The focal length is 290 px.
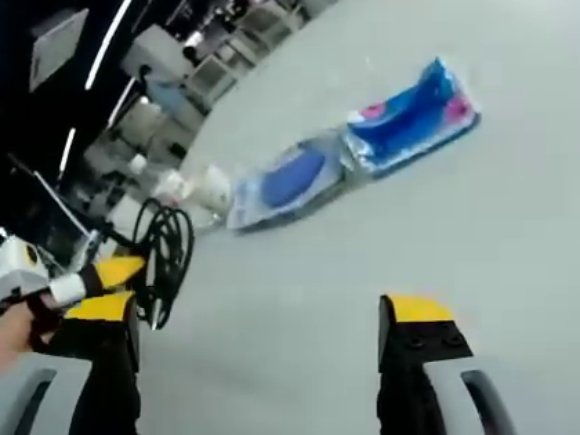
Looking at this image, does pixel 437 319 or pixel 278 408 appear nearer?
pixel 437 319

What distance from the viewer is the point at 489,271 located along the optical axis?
6.21 inches

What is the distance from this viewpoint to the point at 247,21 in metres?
2.411

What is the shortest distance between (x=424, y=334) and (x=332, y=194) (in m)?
0.246

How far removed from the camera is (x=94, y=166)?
4.437m

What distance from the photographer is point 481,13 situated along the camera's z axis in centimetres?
25.6

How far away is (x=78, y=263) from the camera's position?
63.7cm

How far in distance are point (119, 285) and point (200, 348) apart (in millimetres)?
148

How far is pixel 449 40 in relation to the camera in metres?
0.287

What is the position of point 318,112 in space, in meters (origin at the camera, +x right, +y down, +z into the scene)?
(0.049, -0.167, 0.450)

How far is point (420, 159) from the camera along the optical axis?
25.2 cm

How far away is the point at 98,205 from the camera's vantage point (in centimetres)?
450.4

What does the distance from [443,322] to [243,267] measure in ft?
1.002

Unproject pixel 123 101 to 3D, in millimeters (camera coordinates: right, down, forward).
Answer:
(-2997, -2033, 4363)

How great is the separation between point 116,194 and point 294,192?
214.18 inches

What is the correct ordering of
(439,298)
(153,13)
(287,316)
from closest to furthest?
1. (439,298)
2. (287,316)
3. (153,13)

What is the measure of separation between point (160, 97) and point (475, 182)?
3924 mm

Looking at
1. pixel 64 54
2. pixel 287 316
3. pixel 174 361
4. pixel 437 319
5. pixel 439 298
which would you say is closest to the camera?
pixel 437 319

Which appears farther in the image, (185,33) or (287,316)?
(185,33)

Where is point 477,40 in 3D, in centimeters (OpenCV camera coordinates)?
(23.4, -19.2, 24.8)

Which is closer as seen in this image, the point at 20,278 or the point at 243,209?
the point at 20,278

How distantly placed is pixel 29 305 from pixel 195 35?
3.861m

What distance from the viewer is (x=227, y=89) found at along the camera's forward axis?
2.886 m
